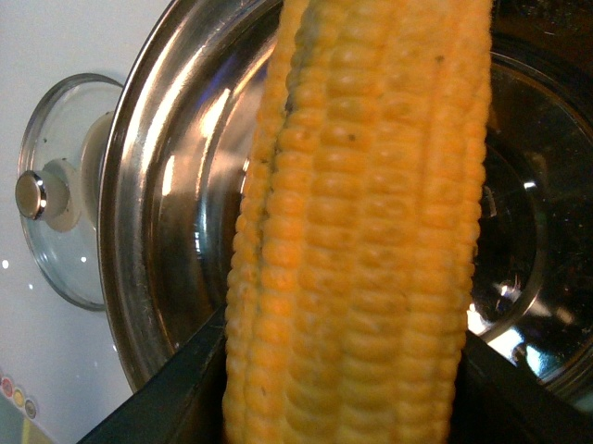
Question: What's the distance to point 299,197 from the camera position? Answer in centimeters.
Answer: ~6.4 cm

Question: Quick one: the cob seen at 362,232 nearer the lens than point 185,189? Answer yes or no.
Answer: yes

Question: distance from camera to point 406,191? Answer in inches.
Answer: ~2.4 in

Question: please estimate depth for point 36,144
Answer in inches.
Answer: ~15.1 in

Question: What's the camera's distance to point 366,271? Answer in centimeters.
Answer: ~6.1 cm

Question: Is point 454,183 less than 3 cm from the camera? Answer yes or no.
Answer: no

